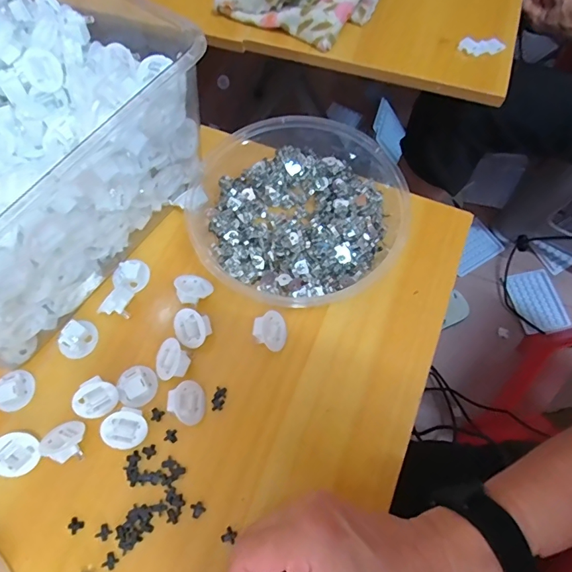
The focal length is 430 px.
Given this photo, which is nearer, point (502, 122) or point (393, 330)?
point (393, 330)

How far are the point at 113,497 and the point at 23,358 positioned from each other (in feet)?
0.46

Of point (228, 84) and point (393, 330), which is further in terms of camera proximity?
point (228, 84)

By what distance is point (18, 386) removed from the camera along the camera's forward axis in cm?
34.3

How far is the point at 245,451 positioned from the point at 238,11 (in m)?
0.47

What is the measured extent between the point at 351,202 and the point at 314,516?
0.26 m

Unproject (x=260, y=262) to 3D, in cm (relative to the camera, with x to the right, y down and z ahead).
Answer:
(-2.2, -2.0, 37.1)

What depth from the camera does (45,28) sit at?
35.8 centimetres

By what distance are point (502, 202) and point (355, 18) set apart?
2.036 feet

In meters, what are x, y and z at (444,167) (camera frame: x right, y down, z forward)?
(0.220, -0.165, 0.591)

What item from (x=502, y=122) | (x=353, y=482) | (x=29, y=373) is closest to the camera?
(x=353, y=482)

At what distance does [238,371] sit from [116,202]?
166 mm

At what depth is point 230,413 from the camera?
33.9 centimetres

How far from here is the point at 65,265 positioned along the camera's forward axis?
328 mm

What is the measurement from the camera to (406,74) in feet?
1.51

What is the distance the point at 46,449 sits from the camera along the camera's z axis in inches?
12.28

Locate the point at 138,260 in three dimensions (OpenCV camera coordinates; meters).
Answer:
(-0.132, -0.023, 0.381)

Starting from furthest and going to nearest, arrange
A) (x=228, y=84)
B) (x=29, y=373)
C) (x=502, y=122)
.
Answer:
(x=228, y=84)
(x=502, y=122)
(x=29, y=373)

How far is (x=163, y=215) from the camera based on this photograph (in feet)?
1.32

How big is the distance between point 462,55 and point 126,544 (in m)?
0.57

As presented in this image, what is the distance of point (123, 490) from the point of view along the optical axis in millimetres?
316

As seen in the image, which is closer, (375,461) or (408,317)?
(375,461)

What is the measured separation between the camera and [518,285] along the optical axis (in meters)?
0.89
